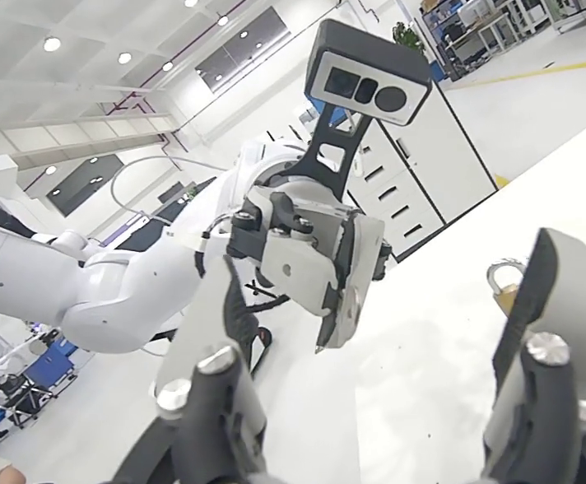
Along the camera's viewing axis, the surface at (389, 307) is 21 in out.
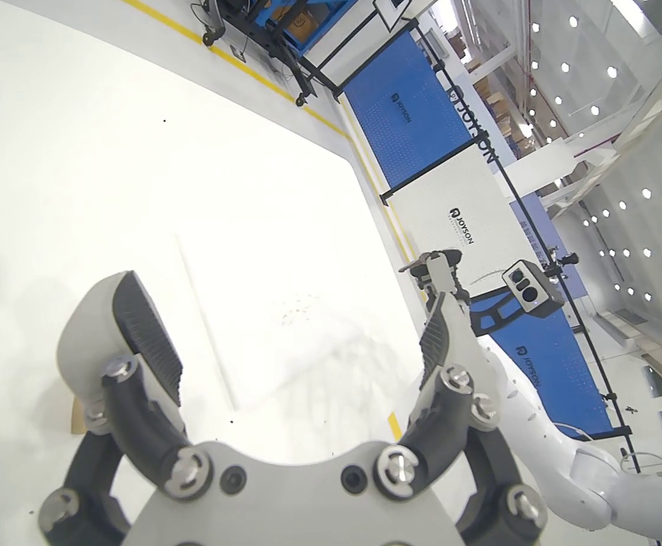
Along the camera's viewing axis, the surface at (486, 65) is 207 in out.
